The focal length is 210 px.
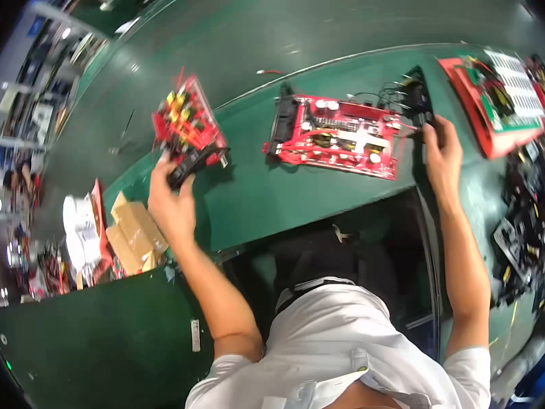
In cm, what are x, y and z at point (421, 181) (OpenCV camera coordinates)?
(26.0, -4.2, 29.9)

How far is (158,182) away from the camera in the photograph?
28.7cm

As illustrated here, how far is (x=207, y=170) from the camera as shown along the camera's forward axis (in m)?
0.413

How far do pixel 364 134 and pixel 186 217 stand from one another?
1.042 feet

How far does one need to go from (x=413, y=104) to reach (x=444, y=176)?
147mm

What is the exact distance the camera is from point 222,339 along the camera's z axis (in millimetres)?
315

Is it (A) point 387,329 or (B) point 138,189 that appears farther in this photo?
(B) point 138,189

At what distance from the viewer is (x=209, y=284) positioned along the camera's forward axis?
31.6 centimetres

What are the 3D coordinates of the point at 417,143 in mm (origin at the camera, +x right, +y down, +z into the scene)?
(260, -112, 299)

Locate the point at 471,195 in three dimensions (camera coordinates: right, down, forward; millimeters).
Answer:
(378, -19, 262)

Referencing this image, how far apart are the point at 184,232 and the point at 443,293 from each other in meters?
0.472

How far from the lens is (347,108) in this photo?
0.349m

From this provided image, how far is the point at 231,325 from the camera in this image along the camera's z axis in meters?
0.324

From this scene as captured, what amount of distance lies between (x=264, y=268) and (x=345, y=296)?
67.3cm

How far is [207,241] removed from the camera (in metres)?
0.423

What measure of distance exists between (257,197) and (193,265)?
16.5 cm

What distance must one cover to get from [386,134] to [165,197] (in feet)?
1.235

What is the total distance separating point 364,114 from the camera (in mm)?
338

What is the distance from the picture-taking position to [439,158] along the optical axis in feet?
0.768
